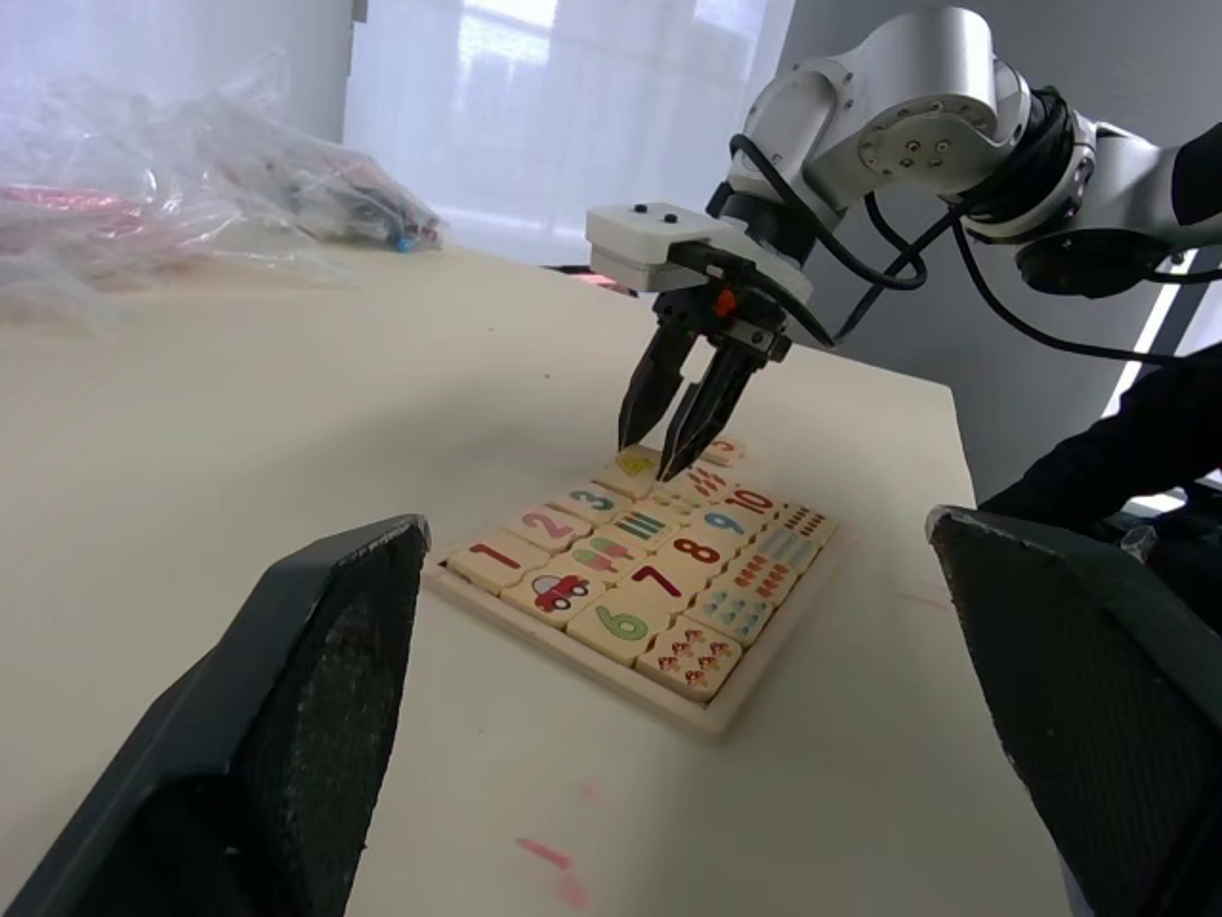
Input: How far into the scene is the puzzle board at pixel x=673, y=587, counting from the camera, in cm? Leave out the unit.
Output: 30.1
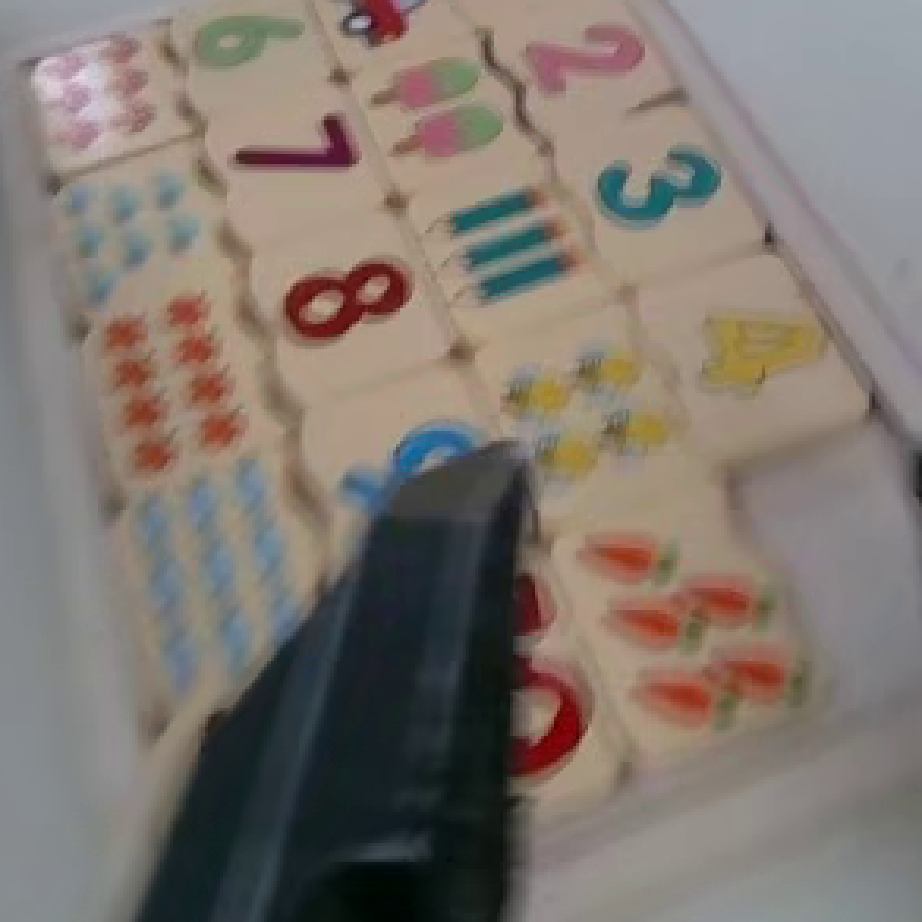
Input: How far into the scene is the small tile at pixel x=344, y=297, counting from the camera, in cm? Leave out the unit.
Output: 20.0
